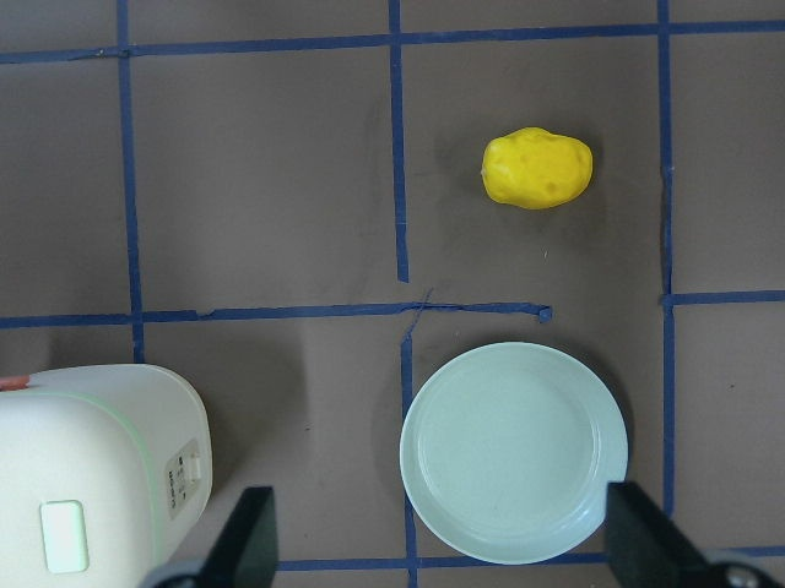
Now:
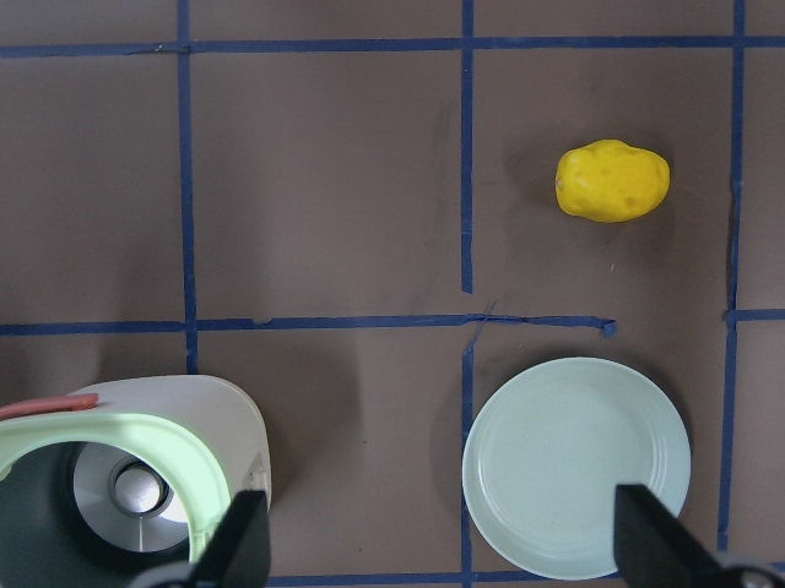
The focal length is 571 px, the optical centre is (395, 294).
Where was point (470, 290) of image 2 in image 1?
[406, 279]
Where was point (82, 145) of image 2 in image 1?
[31, 147]
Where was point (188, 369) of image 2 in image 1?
[134, 360]
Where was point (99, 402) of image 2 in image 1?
[31, 384]
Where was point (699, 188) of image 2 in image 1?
[629, 173]
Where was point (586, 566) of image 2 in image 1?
[529, 551]
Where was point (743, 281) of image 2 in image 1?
[678, 264]
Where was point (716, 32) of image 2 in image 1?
[640, 20]
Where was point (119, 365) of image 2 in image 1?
[69, 358]
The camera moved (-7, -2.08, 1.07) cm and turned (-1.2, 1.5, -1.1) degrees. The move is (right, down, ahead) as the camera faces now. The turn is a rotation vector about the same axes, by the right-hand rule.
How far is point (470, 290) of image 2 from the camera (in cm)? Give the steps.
Same point in image 1: (406, 279)
Lens distortion: small
Without the rotation = (406, 279) rotated by (1.2, -1.5, 1.1) degrees = (391, 267)
Parallax in x = 391 - 470 = -79 px
Pixels from centre = 391 - 395 = -4 px
Depth = (focal length × move right - pixels from centre × move ahead) / parallax = (571 × (-7) - (-4) × 1.07) / (-79) = (-3997 - (-4.28)) / (-79) = -3992.72 / (-79) = 50.5 cm
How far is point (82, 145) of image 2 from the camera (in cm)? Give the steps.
Same point in image 1: (31, 147)
Lens distortion: small
Without the rotation = (31, 147) rotated by (1.2, -1.5, 1.1) degrees = (10, 124)
Parallax in x = 10 - 82 = -72 px
Pixels from centre = 10 - 395 = -385 px
Depth = (focal length × move right - pixels from centre × move ahead) / parallax = (571 × (-7) - (-385) × 1.07) / (-72) = (-3997 - (-411.95)) / (-72) = -3585.05 / (-72) = 49.8 cm
